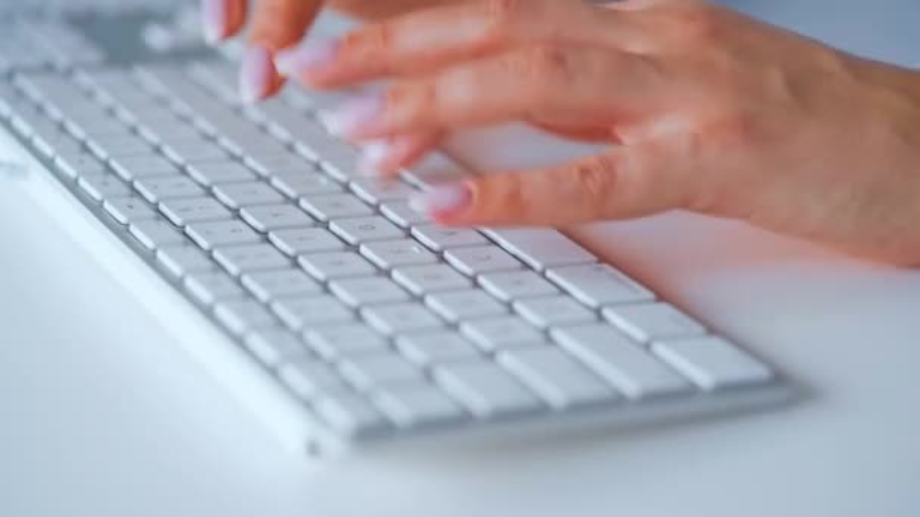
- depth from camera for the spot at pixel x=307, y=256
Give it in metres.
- 0.530 metres.
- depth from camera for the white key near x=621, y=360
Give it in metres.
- 0.484 metres.
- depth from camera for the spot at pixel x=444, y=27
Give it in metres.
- 0.593 metres.
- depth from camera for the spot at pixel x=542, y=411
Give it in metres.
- 0.465 metres.
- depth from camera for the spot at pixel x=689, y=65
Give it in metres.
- 0.583 metres.
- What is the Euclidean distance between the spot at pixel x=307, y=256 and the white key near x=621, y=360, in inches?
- 3.6 inches.
